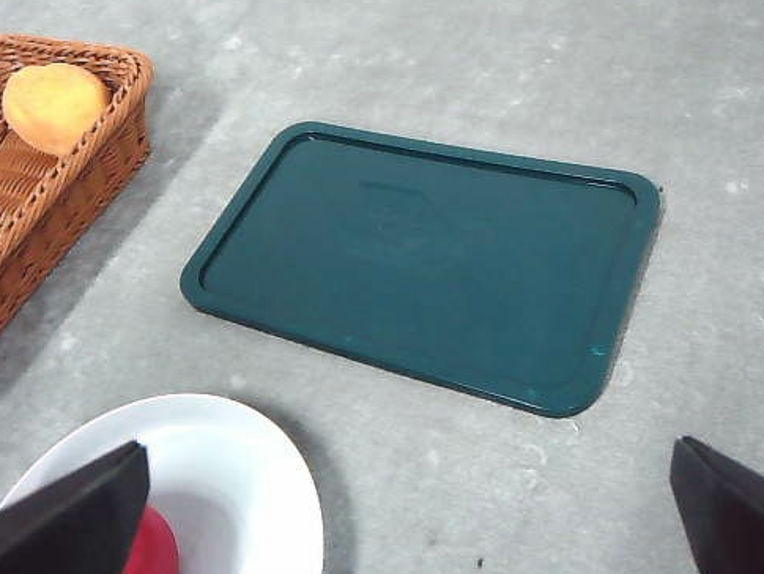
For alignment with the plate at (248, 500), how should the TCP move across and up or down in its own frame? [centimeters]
left by 8.1 cm, then down by 15.4 cm
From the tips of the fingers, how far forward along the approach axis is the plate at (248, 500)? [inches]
7.4 in
